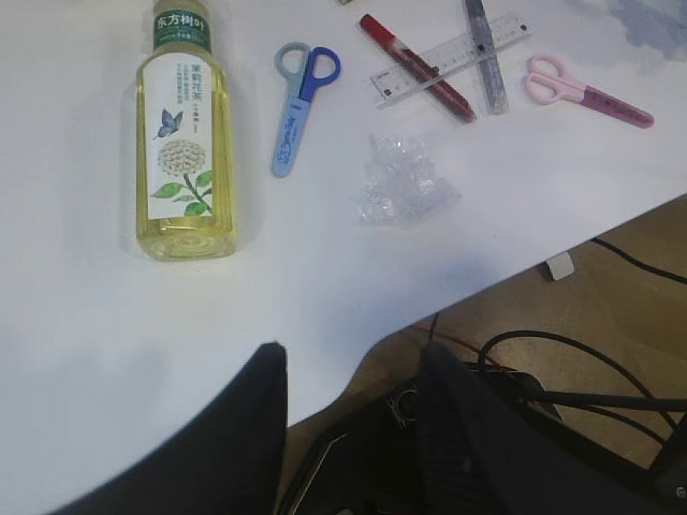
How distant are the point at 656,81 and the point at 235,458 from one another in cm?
55.6

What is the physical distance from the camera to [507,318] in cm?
121.3

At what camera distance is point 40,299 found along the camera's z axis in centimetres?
35.2

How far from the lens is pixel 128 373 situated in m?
0.347

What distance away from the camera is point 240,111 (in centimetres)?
42.1

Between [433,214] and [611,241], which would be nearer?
[433,214]

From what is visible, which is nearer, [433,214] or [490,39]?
[433,214]

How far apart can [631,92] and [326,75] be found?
0.283 metres

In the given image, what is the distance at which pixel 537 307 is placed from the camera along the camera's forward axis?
123.4cm

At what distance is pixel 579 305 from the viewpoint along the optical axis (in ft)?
4.107

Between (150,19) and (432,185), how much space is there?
10.44 inches

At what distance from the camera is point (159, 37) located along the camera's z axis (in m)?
0.377

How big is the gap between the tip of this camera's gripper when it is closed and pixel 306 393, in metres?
0.253

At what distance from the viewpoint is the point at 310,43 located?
1.481ft

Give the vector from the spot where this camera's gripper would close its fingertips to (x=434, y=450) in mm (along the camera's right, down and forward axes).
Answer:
(15, 10, -16)

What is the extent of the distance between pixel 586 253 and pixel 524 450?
1.347 metres

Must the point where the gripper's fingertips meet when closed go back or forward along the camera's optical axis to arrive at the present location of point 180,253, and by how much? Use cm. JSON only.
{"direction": "forward", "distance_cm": 23.7}

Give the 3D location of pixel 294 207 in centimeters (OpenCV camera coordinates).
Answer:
(-3.8, -2.5, 40.2)

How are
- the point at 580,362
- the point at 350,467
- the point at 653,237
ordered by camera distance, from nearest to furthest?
1. the point at 350,467
2. the point at 580,362
3. the point at 653,237

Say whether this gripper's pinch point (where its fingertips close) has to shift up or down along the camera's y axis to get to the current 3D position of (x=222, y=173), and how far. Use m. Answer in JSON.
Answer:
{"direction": "up", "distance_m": 0.076}

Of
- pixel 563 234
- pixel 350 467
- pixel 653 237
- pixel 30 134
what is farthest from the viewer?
pixel 653 237

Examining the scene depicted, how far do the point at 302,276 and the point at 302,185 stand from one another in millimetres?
73

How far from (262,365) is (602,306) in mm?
1321

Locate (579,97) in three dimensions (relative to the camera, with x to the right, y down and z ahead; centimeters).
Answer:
(20.8, -12.7, 47.2)

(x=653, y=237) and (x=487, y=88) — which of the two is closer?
(x=487, y=88)

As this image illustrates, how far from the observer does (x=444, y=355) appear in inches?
4.32

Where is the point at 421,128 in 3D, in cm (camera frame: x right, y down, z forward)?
(6.4, -9.4, 44.2)
